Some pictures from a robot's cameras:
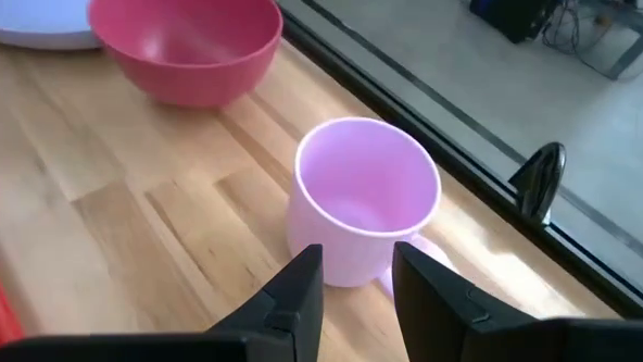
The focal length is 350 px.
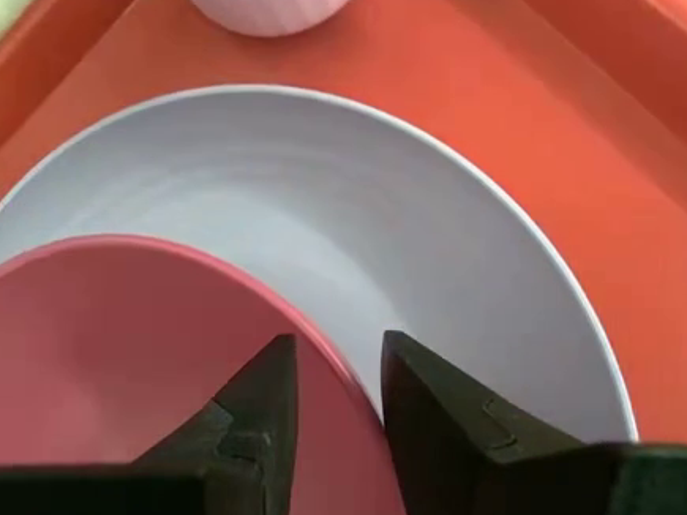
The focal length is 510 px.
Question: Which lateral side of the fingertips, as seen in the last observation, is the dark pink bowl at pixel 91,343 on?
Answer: Left.

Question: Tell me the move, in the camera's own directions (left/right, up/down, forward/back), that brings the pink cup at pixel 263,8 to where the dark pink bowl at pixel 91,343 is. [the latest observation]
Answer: 47 millimeters left, then 110 millimeters down, then 31 millimeters back.

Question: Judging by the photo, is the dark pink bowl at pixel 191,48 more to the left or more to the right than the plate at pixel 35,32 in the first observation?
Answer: Right.

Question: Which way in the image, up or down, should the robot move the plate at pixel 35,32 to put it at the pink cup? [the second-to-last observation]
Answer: Down.

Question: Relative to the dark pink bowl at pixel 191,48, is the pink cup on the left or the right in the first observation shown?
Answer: Right.

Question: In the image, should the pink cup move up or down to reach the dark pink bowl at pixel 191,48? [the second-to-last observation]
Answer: Up.

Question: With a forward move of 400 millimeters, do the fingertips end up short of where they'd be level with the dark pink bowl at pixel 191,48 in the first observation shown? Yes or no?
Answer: No.

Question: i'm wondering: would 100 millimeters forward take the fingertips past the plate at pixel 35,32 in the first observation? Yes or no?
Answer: No.

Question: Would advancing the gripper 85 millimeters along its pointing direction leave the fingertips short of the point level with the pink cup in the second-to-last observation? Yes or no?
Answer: Yes.

